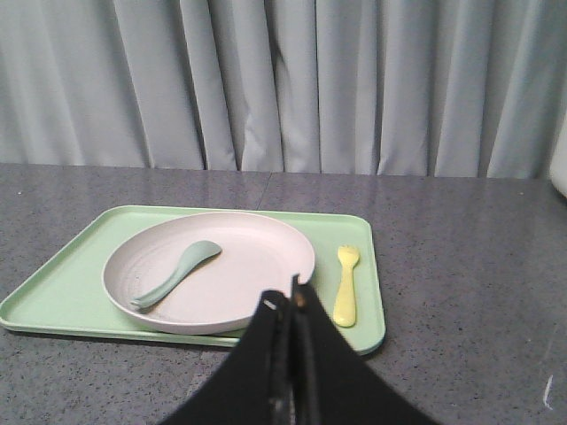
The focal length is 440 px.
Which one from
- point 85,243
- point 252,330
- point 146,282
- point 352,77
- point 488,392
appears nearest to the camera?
point 252,330

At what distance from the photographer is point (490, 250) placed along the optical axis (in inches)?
21.83

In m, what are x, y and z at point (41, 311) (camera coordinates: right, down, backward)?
(-0.244, 0.111, -0.448)

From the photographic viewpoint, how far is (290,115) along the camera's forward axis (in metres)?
0.787

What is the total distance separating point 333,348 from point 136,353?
1.187 ft

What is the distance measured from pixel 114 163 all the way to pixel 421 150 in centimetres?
58.2

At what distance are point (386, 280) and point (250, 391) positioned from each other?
0.448 meters

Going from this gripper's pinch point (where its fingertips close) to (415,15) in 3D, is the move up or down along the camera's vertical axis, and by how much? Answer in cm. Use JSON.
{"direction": "up", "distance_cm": 31.9}

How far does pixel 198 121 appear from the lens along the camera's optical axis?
81.3 centimetres

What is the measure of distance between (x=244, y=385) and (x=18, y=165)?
94.4 cm

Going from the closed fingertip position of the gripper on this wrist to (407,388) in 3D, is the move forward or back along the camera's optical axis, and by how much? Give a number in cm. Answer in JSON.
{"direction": "forward", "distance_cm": 24.0}

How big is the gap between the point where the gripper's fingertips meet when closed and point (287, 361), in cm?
2.8

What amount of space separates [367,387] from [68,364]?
15.39 inches

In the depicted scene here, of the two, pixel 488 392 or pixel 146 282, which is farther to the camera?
pixel 146 282

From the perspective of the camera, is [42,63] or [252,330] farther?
[42,63]

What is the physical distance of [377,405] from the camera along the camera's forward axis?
65 millimetres

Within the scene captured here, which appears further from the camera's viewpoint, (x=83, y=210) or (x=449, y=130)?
(x=449, y=130)

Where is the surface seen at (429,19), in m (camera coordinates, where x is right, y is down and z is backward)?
(0.230, -0.284, -0.681)

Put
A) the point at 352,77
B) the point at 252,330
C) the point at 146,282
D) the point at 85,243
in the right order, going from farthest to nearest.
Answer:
1. the point at 352,77
2. the point at 85,243
3. the point at 146,282
4. the point at 252,330

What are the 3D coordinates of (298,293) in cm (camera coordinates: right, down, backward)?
(0.4, 2.3, -10.8)

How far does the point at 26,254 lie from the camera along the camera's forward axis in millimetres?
554

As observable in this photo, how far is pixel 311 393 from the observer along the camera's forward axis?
69mm

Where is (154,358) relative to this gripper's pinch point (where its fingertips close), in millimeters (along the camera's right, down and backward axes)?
(-115, 107, -275)

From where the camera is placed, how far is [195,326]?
15.00 inches

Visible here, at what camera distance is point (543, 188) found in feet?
2.410

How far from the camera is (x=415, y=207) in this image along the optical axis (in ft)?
2.203

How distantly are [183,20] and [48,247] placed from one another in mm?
412
